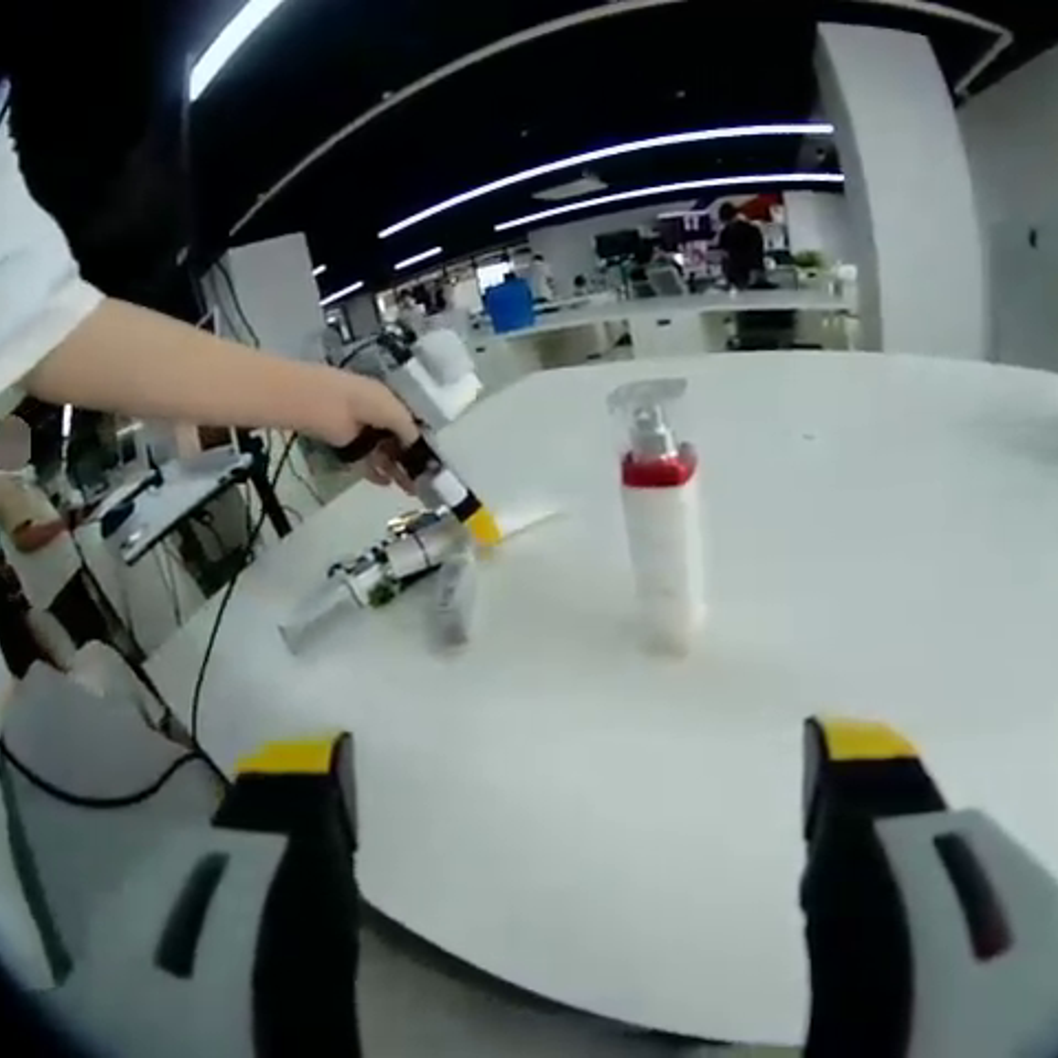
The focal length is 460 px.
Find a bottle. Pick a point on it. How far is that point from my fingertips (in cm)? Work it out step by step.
Where the fingertips would meet: at (616, 714), depth ≈ 12.8 cm
Bottle: at (657, 461), depth ≈ 23.4 cm
Forward = object depth − fingertip depth = 23.4 − 12.8 = 10.6 cm
Right of the fingertips ≈ 3.0 cm
Down from the fingertips ≈ -8.8 cm
Total distance = √(forward² + right² + down²) = √(10.6² + 3.0² + (-8.8)²) = 14.1 cm
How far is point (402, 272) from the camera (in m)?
4.862
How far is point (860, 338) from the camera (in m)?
2.317
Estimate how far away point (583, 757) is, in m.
0.234
